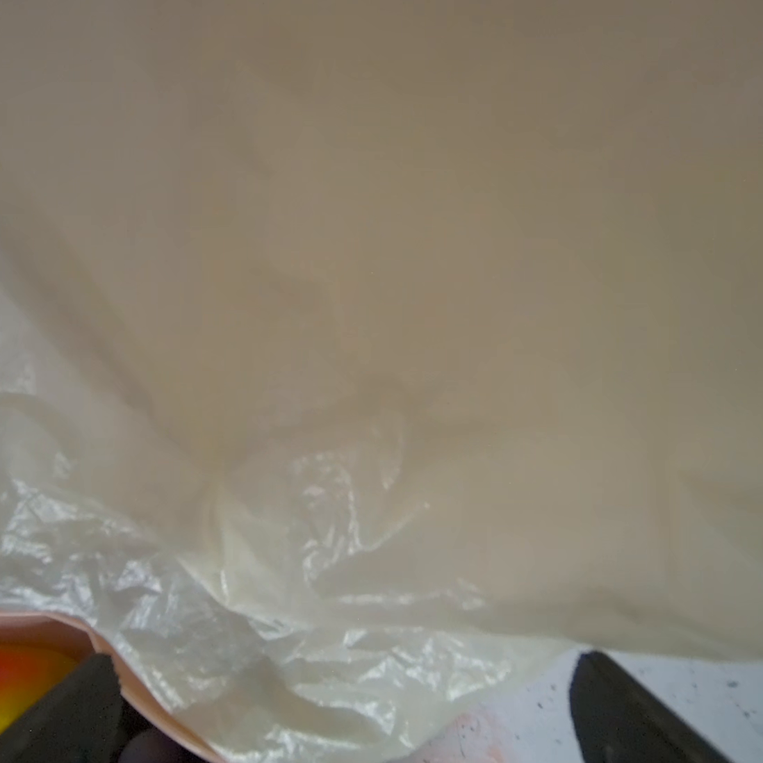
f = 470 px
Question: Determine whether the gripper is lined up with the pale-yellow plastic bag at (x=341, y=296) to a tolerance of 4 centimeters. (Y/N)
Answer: N

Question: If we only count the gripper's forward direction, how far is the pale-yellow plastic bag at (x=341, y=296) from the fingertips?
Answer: roughly 80 millimeters

